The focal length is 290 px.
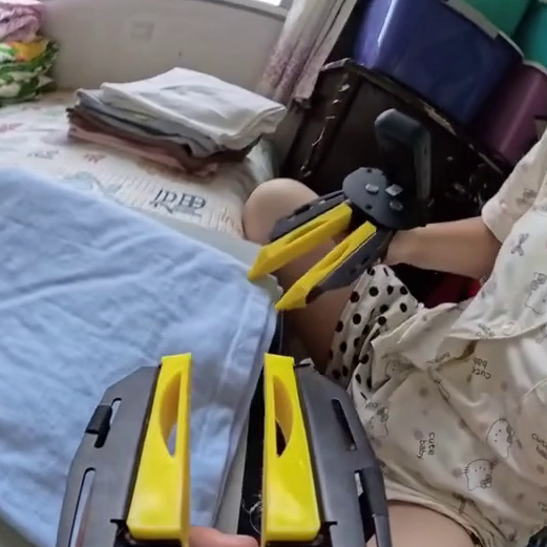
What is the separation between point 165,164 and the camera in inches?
25.12

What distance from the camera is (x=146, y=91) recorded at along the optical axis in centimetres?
60.6

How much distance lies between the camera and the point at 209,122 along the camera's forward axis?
612 millimetres

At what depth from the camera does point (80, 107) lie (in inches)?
24.23

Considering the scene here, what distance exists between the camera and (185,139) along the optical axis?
2.040 ft
